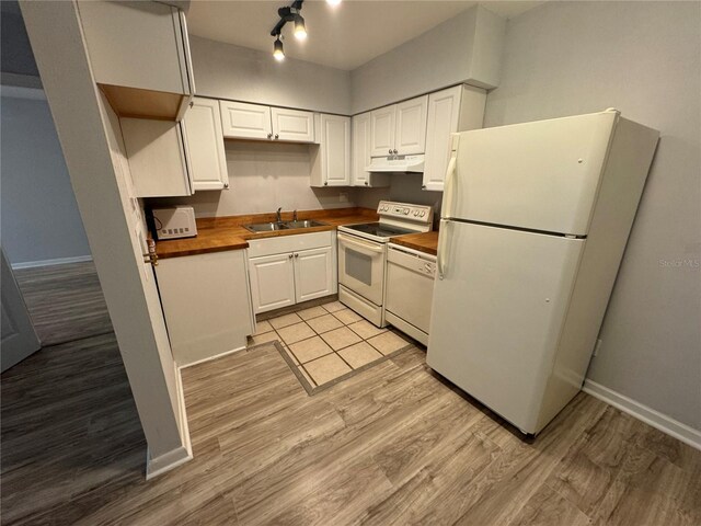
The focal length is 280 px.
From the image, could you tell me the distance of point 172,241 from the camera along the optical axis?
2.19m

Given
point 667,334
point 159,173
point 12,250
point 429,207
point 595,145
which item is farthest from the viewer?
point 12,250

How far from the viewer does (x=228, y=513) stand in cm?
122

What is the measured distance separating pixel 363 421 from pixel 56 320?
330 cm

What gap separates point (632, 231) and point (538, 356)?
961 mm

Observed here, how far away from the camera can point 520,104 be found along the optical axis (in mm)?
2006

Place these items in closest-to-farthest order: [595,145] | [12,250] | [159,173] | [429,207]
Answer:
[595,145], [159,173], [429,207], [12,250]

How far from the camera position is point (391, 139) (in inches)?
105

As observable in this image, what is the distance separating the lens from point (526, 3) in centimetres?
181

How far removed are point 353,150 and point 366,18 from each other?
1.28m

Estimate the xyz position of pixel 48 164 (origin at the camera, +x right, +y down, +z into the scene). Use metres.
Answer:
(-4.52, -1.47, 4.24)

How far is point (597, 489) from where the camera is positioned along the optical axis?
1.33m

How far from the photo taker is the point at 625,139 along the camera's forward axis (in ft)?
3.99

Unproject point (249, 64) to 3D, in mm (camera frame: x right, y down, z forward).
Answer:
(-894, -1754, 2498)

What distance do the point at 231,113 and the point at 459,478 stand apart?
10.0 ft

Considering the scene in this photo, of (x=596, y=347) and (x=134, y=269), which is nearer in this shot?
(x=134, y=269)

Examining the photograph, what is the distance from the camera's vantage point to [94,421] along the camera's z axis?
5.53ft

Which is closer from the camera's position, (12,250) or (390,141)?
(390,141)

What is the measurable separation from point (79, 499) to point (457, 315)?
6.79 feet

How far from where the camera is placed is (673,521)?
121 cm

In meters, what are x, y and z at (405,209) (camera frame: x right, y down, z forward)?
(0.54, -0.52, 2.75)

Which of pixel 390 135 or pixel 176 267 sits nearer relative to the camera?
pixel 176 267

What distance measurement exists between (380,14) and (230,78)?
4.39 ft
